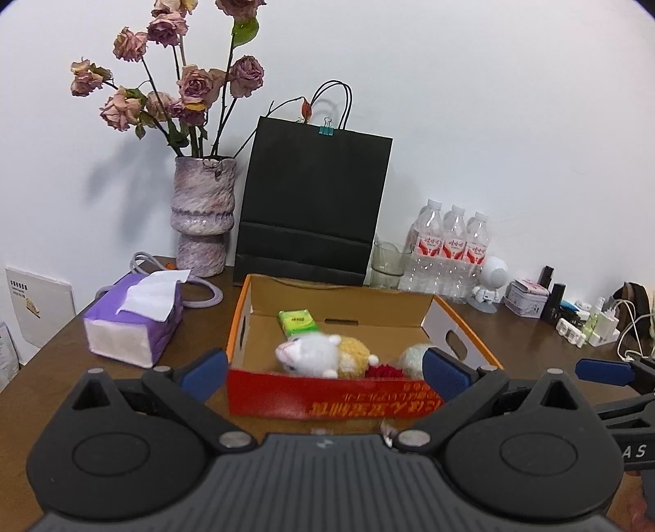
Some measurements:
farther from viewpoint the green tissue pack at pixel [296, 321] vs the open cardboard box at pixel [335, 399]	the green tissue pack
foreground pick, the purple tissue box at pixel [132, 318] vs the surface at [549, 351]	the purple tissue box at pixel [132, 318]
measured depth of the black paper bag at pixel [313, 205]	548 mm
the surface at [447, 249] observed depth	640 mm
